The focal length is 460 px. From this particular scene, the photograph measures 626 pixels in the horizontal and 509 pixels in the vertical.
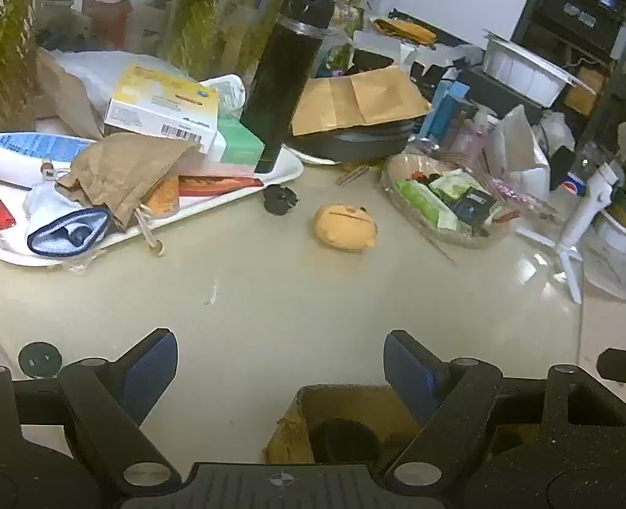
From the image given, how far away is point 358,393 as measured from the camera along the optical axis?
25.0cm

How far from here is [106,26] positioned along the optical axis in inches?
28.15

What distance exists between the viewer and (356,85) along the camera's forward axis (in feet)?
2.102

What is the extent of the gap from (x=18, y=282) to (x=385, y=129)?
1.769 feet

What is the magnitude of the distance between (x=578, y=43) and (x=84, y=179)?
150.3cm

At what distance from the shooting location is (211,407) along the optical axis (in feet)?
0.962

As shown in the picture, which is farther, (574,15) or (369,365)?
(574,15)

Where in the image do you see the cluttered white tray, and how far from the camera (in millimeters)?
(10, 241), 313 millimeters

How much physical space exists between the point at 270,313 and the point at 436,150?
0.547 meters

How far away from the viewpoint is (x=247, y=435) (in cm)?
28.6

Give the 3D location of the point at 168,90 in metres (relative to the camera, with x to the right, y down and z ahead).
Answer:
(-0.147, -0.167, 0.432)

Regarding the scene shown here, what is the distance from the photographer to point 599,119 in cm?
126.2

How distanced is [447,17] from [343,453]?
155.7cm

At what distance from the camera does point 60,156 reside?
36.6cm

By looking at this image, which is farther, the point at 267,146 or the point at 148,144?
the point at 267,146

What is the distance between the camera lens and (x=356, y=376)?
365 millimetres

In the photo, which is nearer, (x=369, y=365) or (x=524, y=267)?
(x=369, y=365)

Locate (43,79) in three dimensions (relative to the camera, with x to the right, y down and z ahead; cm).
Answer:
(-27.8, -18.0, 39.0)
